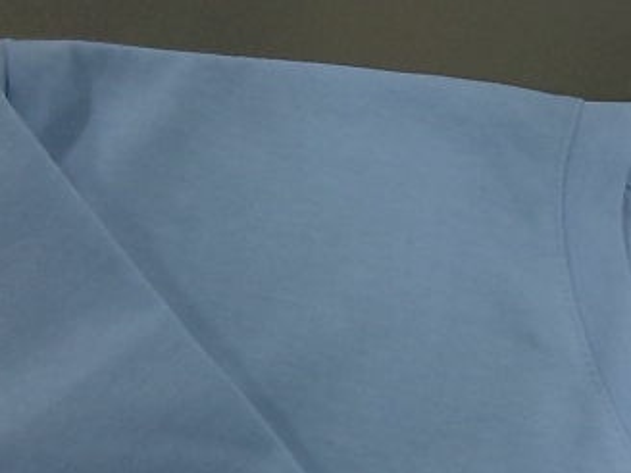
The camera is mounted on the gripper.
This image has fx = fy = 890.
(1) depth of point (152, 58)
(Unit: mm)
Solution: Its depth is about 237 millimetres.
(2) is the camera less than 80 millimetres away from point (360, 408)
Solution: no
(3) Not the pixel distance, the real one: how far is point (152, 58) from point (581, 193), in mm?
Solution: About 117 millimetres, straight-line.
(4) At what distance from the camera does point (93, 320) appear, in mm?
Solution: The depth is 208 millimetres.
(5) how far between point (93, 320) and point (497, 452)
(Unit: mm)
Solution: roughly 96 millimetres
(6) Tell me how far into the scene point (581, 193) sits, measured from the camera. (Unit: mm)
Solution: 228 millimetres, roughly.
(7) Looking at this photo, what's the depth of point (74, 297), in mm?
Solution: Approximately 210 millimetres.
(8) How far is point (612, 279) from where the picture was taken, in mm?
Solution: Roughly 218 millimetres from the viewpoint.
